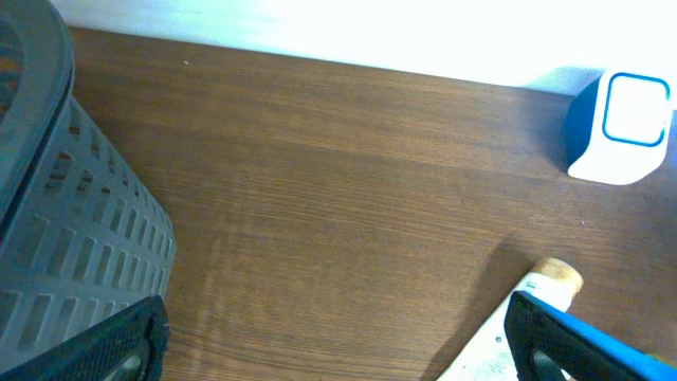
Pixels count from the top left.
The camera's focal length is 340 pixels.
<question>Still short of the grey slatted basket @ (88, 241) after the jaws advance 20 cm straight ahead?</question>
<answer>no</answer>
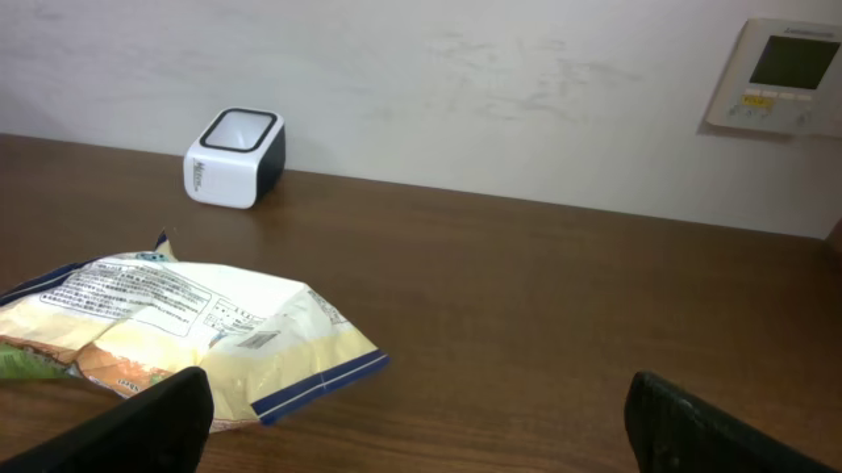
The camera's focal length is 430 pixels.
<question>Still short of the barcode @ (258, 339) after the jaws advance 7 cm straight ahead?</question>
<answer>yes</answer>
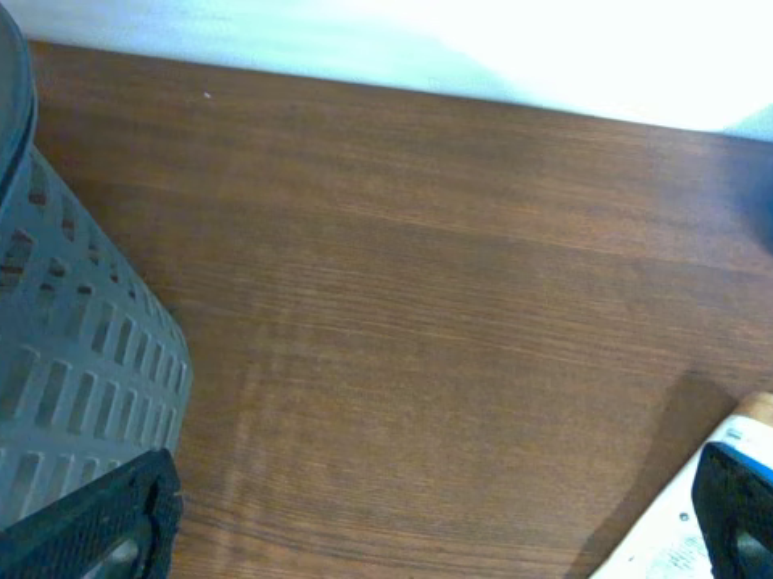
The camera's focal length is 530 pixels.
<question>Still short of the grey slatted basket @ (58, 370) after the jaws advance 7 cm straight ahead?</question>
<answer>yes</answer>
